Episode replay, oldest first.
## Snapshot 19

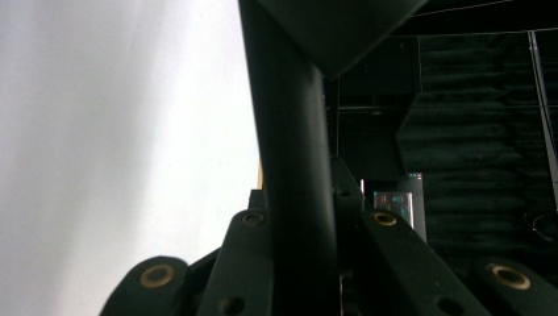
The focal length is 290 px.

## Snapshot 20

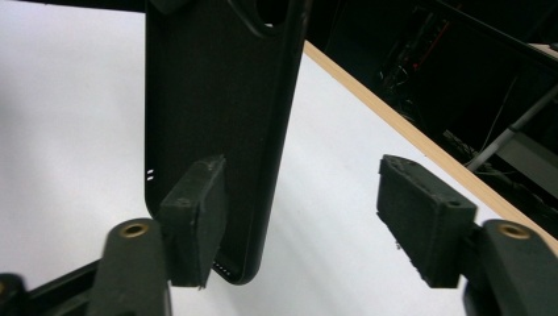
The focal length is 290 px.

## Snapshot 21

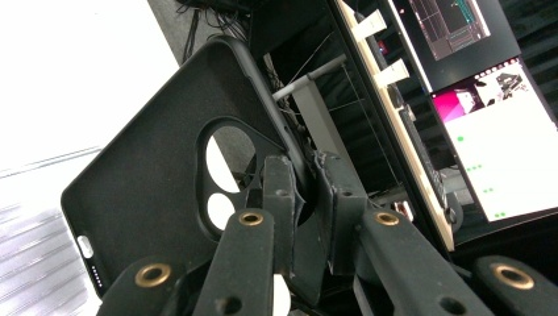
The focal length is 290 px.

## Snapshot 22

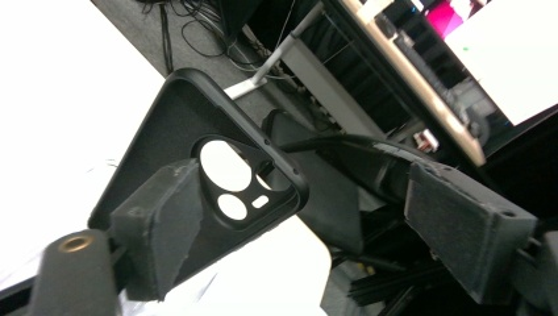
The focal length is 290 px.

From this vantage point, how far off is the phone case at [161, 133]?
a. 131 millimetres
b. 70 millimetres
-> a
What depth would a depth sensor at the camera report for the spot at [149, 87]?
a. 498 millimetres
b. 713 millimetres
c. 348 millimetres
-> c
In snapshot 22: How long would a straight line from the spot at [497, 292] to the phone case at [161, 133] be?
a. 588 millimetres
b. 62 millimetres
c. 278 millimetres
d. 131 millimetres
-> d
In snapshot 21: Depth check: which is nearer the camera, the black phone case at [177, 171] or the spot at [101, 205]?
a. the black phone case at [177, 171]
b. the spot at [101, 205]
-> a
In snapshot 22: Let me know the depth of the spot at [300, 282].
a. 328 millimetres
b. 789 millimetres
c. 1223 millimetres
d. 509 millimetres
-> a
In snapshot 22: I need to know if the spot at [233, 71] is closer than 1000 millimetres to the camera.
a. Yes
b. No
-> b
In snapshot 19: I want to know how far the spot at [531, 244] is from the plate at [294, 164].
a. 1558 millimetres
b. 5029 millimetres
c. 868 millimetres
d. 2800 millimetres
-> d
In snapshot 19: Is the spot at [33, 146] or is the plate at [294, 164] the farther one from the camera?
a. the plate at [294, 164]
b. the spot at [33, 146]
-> b
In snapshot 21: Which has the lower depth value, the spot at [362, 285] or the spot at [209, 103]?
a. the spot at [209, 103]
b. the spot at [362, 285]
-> b
